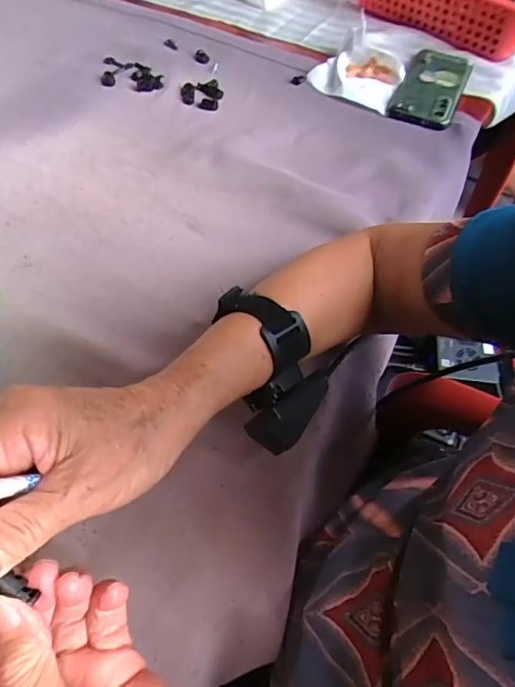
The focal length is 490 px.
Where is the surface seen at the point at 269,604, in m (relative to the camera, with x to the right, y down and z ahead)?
(0.008, 0.175, 0.330)

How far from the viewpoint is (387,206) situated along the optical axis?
0.525 m

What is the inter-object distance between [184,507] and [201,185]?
0.342 m

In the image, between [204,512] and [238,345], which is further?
[204,512]

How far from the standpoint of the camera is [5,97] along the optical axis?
0.651 meters

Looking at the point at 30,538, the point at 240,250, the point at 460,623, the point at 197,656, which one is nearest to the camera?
the point at 30,538

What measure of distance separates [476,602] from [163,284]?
0.352 meters

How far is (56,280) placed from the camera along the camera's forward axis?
47.2 centimetres

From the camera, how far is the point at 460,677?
228 mm

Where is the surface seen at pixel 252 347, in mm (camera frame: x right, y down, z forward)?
(-3, 3, 296)

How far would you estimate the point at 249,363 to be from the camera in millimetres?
292

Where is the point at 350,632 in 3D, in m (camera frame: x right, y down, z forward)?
(0.055, 0.170, 0.290)

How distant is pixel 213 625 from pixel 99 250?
0.353 meters

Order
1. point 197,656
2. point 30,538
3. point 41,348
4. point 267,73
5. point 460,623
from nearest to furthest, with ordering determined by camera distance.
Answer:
point 30,538, point 460,623, point 197,656, point 41,348, point 267,73

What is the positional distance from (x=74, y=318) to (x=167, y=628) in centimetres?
26.5

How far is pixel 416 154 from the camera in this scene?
1.892 ft

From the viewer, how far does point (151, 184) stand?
544 millimetres

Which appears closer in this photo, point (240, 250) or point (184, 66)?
point (240, 250)

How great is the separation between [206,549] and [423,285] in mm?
228

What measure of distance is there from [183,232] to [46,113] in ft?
0.963

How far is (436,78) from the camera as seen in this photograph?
2.170 feet

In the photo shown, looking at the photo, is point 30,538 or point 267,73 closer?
point 30,538

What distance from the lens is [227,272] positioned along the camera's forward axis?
0.474m
